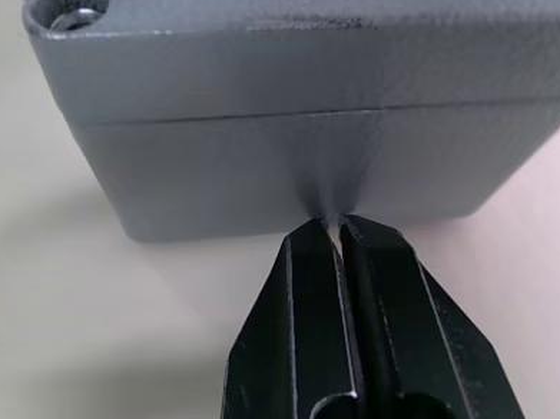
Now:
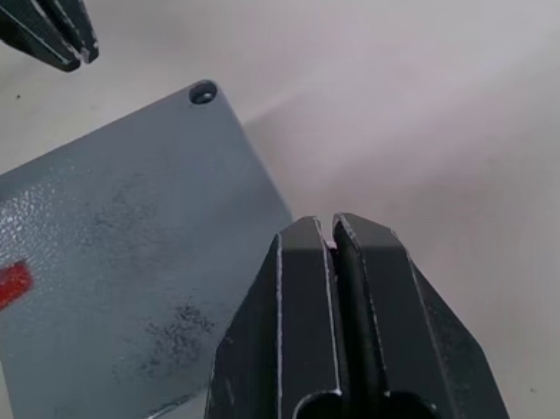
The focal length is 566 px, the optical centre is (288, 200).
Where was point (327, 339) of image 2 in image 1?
on the gripper
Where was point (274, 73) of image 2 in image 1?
out of view
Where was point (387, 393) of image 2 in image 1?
on the gripper
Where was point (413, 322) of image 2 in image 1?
on the gripper
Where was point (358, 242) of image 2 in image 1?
on the gripper
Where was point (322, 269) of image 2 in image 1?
on the gripper
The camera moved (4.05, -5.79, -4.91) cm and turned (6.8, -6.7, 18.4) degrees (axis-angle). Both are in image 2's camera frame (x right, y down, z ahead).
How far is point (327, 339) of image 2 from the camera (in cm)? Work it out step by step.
Match in image 1: it moves with the camera, so can't triangulate
Depth ≈ 6.4 cm
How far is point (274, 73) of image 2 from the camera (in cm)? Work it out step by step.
Match in image 1: out of view, so can't triangulate
Depth ≈ 22.3 cm
